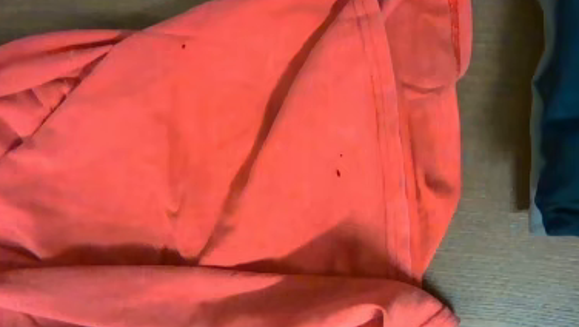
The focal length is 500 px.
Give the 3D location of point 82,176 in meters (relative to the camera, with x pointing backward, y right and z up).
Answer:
(-0.345, -0.137, -0.009)

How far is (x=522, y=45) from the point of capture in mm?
306

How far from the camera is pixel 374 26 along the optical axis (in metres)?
0.299

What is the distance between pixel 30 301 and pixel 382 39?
28.1 cm

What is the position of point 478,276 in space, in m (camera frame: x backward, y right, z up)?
(-0.310, 0.122, -0.073)

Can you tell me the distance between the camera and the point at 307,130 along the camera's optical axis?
0.309m

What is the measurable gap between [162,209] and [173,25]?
0.389 ft

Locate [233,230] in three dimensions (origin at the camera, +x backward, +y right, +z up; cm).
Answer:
(-32.3, -3.5, -4.3)

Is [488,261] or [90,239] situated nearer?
[488,261]

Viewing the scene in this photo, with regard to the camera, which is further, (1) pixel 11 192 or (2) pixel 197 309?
(1) pixel 11 192

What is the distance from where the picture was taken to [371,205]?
0.305 m

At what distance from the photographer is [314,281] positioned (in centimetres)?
30.8

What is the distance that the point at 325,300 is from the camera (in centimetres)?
29.4

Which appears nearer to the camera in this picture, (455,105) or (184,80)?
(455,105)

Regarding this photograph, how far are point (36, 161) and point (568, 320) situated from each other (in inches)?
14.30

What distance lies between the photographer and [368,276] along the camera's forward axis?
1.005 feet

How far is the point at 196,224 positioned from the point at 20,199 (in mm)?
123

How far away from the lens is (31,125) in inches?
13.74

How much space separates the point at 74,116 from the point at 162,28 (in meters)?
0.081

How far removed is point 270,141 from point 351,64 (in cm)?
6.9

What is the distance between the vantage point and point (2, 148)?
13.87 inches
